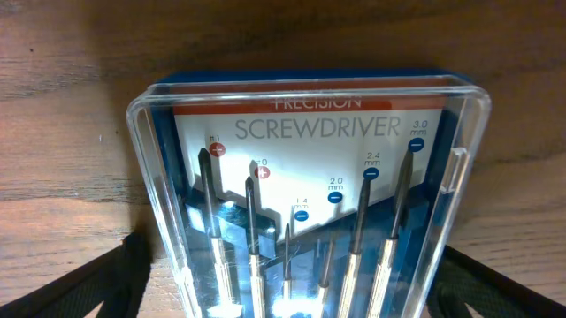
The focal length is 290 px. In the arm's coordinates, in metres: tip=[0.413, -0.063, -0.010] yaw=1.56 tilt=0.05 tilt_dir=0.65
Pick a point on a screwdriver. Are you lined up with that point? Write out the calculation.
Screwdriver: at (405, 171)
Spot straight below the gripper: (279, 262)
Offset right in the picture ≈ 0.033 m
Offset up in the picture ≈ 0.036 m
Picture right, in the arm's axes = (cos(yaw), sin(yaw)) = (cos(1.56), sin(1.56)) = (0.011, 1.000)
Picture up, in the arm's axes = (-sin(yaw), cos(yaw)) = (-1.000, 0.011)
Move = offset right · picture right + offset up · picture up = 0.033 · (0.011, 1.000) + 0.036 · (-1.000, 0.011) = (-0.036, 0.033) m
Target = tip + move = (0.413, -0.063) + (-0.036, 0.033) = (0.377, -0.030) m
Distance to move = √((-0.036)² + 0.033²) = 0.049 m
Lined up (within 0.02 m)? 0.049 ≥ 0.02, so no
